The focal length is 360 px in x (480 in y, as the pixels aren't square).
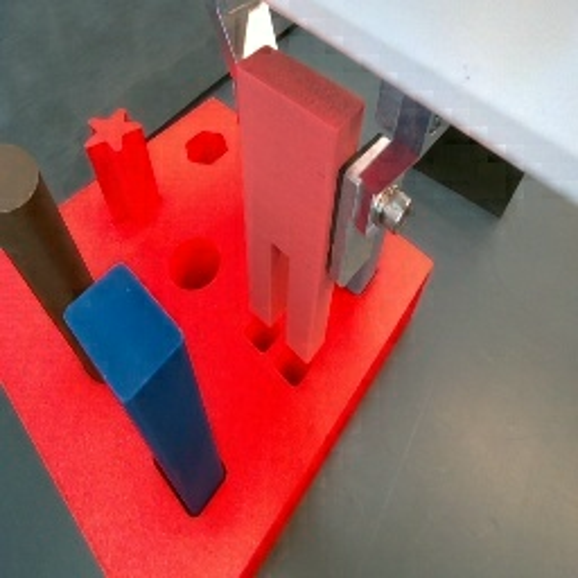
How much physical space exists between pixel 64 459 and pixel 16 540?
68mm

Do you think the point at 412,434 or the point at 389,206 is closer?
the point at 389,206

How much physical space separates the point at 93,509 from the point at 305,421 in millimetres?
110

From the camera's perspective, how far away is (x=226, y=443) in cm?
18.6

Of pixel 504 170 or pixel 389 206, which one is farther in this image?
pixel 504 170

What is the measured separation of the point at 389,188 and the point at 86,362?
168mm

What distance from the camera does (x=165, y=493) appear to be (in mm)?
175

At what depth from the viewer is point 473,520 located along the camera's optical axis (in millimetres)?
217

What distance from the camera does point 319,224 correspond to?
0.124m

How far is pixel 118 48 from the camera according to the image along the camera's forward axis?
355 mm

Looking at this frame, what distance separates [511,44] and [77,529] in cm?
26.2

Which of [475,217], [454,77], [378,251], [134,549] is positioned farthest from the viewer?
[475,217]

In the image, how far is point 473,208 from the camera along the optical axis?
0.342 m

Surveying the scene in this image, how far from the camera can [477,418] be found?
0.246 metres

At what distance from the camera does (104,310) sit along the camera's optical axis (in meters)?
0.102

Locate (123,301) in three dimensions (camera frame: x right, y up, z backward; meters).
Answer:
(-0.047, -0.002, -0.103)

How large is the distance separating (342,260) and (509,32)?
72 mm

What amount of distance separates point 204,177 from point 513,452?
0.878 ft

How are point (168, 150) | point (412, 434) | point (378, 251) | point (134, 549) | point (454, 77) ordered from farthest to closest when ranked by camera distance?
point (168, 150), point (412, 434), point (378, 251), point (134, 549), point (454, 77)

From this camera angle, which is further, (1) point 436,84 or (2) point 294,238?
(2) point 294,238

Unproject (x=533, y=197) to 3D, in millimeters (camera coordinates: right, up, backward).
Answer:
(252, 71, -351)

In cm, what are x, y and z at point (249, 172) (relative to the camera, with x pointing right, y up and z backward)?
(-1.3, 3.5, -13.8)

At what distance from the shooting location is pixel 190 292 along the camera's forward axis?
0.230 metres
